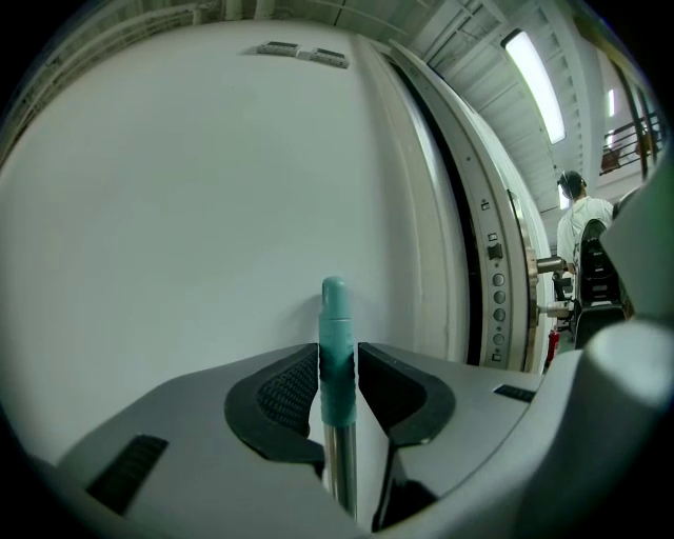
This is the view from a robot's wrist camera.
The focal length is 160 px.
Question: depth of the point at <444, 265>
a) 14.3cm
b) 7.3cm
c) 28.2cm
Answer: a) 14.3cm

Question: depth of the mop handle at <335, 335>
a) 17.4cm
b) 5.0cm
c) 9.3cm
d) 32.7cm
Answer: c) 9.3cm

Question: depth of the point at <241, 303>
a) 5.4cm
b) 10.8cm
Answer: b) 10.8cm

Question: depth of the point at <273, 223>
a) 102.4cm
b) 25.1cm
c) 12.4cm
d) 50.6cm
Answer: c) 12.4cm

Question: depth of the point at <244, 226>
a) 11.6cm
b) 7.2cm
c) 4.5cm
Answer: a) 11.6cm

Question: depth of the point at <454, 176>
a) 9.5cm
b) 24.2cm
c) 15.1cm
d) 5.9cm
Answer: b) 24.2cm

